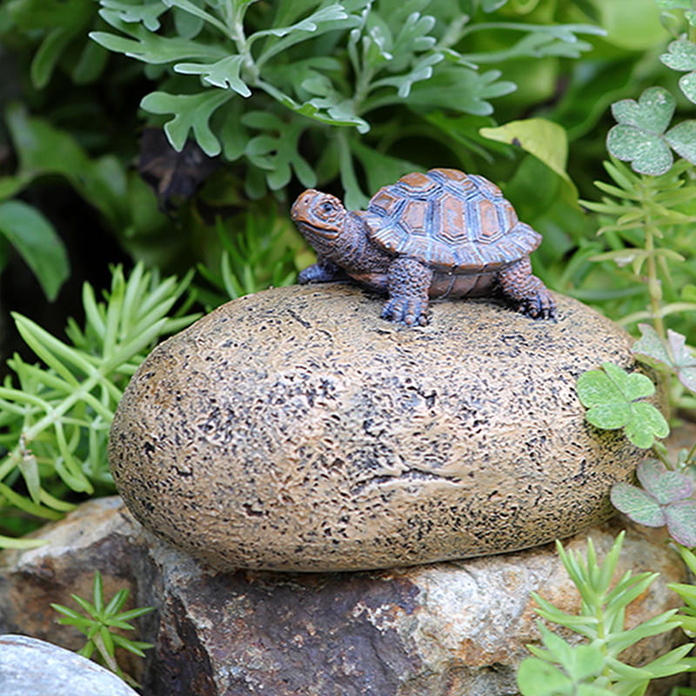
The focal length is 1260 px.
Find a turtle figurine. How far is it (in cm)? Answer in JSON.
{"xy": [424, 244], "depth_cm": 25.6}
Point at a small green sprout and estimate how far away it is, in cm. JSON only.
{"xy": [104, 626], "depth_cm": 25.4}
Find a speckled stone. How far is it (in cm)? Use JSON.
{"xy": [366, 431], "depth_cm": 23.7}
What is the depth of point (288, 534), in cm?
23.5
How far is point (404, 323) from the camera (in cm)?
25.4
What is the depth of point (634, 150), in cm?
27.1
